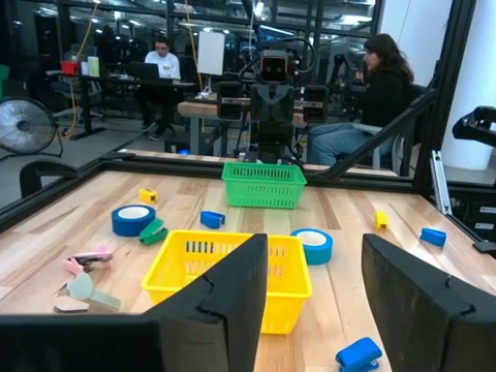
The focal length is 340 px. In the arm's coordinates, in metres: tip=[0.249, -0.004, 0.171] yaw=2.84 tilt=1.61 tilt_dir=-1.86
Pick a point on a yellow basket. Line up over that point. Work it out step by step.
Yellow basket: at (182, 264)
Spot straight below the gripper: below the image
Gap right in the image ≈ -0.119 m
Gap up in the image ≈ 0.245 m
Image right, in the arm's axes = (cos(yaw), sin(yaw)) = (cos(2.84), sin(2.84)) = (-0.955, 0.297)
Image up, in the arm's axes = (-sin(yaw), cos(yaw)) = (-0.297, -0.955)
Move = gap right · image right + gap up · image up = -0.119 · (-0.955, 0.297) + 0.245 · (-0.297, -0.955) = (0.041, -0.269) m
Goal = tip + move = (0.249, -0.004) + (0.041, -0.269) = (0.290, -0.273) m
Length of the move = √(0.041² + (-0.269)²) = 0.272 m
Lined up before moving (within 0.02 m)? 0.272 ≥ 0.02, so no
